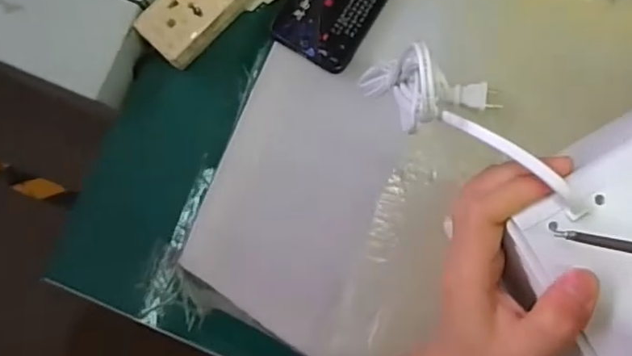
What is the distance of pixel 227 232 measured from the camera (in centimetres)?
48.8

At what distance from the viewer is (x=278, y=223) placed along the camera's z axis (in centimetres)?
48.2

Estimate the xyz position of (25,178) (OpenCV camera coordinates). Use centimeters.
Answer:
(-67.5, -0.1, 133.7)

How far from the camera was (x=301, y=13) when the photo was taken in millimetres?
491

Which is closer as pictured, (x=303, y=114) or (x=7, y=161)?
(x=303, y=114)

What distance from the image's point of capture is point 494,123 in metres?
0.487

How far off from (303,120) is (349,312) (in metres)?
0.164

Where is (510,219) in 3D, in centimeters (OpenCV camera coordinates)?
(10.1, 2.2, 29.6)

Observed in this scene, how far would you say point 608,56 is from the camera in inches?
19.90

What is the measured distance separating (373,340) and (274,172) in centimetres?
16.1

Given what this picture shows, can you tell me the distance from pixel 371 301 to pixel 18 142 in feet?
3.670

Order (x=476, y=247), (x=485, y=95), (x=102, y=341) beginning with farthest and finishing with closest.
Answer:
(x=102, y=341), (x=485, y=95), (x=476, y=247)

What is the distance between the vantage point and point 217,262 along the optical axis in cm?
48.8

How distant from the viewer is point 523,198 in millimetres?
295

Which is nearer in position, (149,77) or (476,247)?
(476,247)

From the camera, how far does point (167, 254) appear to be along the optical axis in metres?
0.497

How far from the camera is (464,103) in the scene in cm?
47.8

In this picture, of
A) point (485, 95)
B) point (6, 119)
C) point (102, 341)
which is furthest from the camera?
point (6, 119)

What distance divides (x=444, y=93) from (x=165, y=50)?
240 millimetres

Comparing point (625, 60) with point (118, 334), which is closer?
point (625, 60)

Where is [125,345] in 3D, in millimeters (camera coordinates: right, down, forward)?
(-234, 206, 715)

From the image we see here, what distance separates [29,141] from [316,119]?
3.513 feet

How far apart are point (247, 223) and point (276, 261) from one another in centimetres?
4.1
